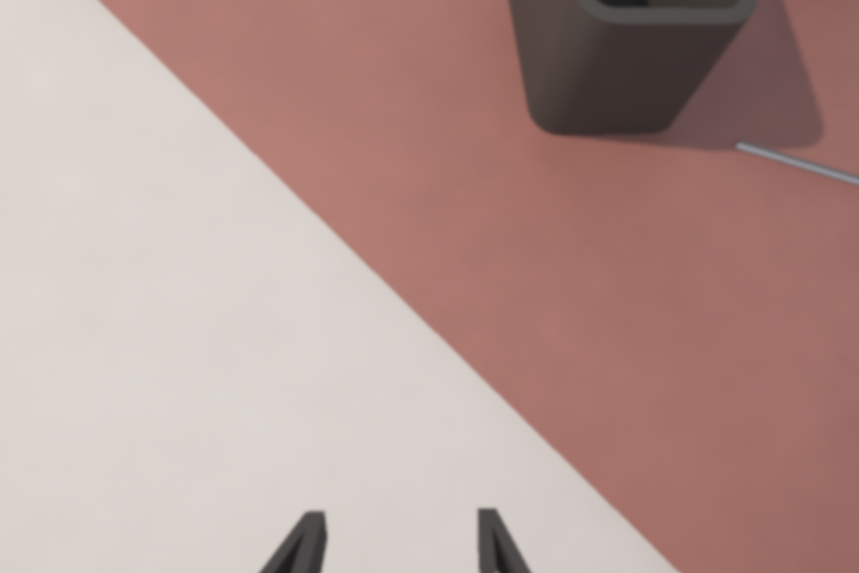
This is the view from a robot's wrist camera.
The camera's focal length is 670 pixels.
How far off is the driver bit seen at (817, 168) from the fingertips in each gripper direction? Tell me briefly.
The move is 19 centimeters right, 1 centimeter up and 23 centimeters forward.
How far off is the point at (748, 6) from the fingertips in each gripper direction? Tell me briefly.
The move is 12 centimeters right, 8 centimeters up and 19 centimeters forward.
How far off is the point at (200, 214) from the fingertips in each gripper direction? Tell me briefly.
The move is 10 centimeters left, 1 centimeter up and 18 centimeters forward.
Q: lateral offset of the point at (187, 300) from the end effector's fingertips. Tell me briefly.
Close to 10 centimeters left.
